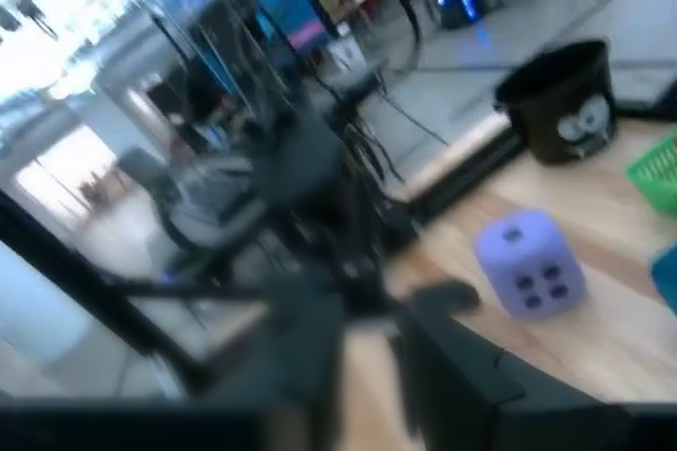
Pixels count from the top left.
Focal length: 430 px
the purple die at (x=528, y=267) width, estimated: 7.7cm
